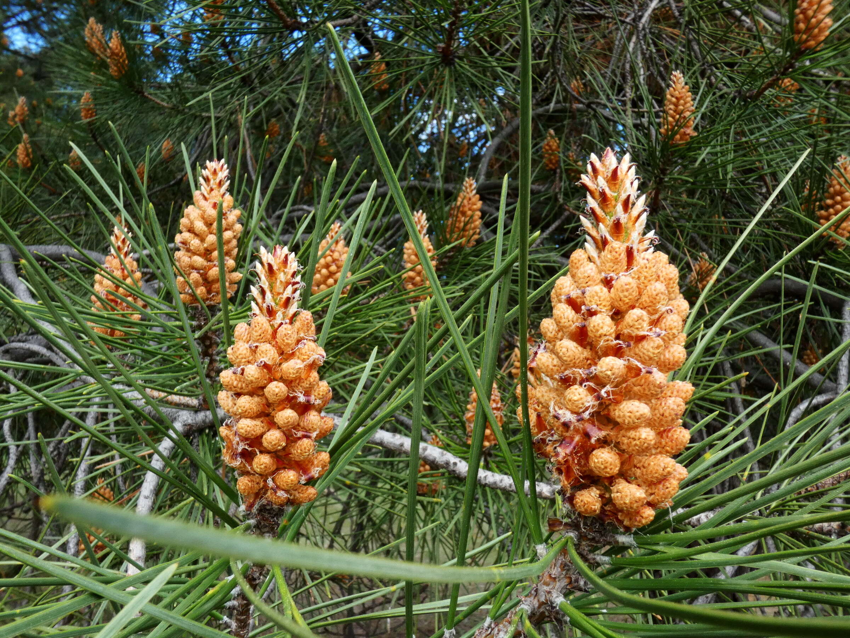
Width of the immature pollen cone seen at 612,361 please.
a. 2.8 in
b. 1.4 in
b
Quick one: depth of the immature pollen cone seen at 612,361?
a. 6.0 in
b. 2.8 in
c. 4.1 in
a
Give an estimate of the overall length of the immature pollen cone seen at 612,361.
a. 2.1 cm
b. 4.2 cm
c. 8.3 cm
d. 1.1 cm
c
